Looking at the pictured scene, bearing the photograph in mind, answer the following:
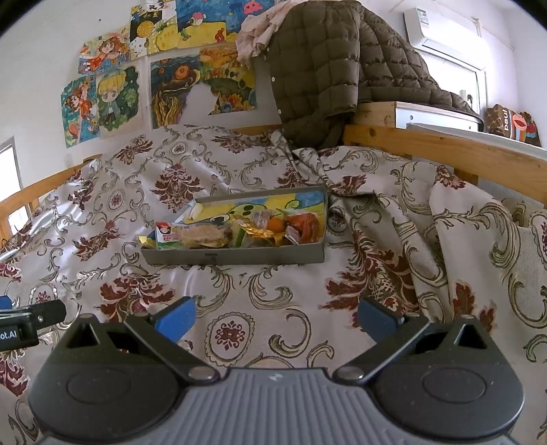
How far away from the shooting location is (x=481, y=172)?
29.9 centimetres

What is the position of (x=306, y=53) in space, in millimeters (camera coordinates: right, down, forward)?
(103, -638, 707)

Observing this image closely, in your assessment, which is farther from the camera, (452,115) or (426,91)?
(426,91)

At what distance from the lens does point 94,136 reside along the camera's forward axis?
3.321 ft

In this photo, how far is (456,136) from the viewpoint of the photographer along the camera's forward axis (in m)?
0.34

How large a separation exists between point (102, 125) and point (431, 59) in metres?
2.05

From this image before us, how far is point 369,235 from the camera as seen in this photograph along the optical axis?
371 mm

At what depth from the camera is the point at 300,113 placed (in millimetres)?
858

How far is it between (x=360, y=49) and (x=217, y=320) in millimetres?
924

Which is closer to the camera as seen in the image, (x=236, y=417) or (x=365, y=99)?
(x=236, y=417)

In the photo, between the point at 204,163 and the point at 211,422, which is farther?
the point at 204,163

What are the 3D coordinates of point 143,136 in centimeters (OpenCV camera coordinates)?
(-52.3, -39.8, 83.9)

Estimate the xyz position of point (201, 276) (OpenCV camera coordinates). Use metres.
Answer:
(-0.121, 0.062, 0.392)

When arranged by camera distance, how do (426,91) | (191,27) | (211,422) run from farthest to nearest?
1. (191,27)
2. (426,91)
3. (211,422)

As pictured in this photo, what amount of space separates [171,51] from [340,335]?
137.0 cm

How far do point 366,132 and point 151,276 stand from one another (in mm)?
629

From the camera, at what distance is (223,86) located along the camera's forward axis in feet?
3.52

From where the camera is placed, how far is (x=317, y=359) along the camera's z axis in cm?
23.6

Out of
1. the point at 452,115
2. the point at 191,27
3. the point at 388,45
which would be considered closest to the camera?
the point at 452,115

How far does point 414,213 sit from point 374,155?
0.26m

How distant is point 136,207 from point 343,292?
1.971 feet

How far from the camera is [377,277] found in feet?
0.97

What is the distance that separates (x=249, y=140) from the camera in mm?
987
